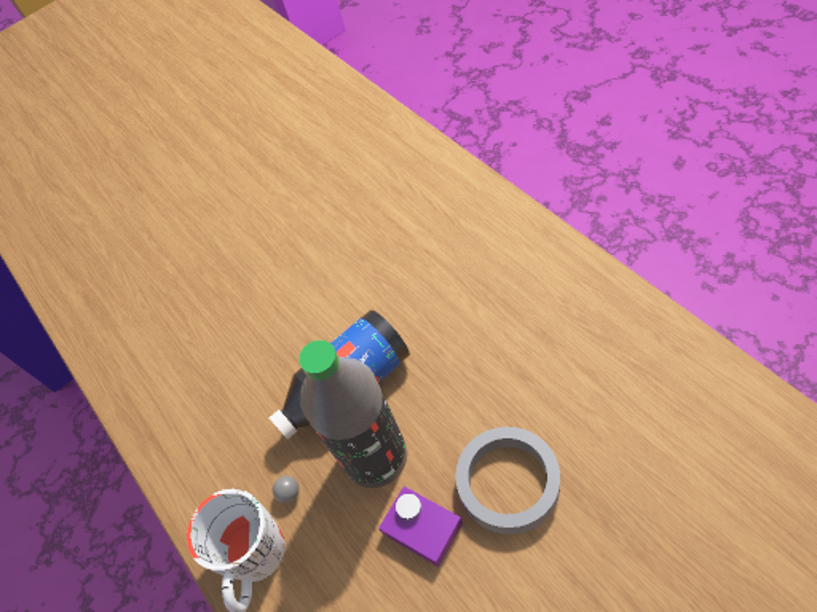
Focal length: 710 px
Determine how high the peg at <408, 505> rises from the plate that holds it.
1 cm
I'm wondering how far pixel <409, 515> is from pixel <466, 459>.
8 cm
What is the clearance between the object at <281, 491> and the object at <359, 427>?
5 cm
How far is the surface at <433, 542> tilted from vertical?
89°
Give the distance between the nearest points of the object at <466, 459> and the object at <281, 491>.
16 cm
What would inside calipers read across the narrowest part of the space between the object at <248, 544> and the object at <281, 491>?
2 cm
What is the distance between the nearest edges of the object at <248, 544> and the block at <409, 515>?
10 cm
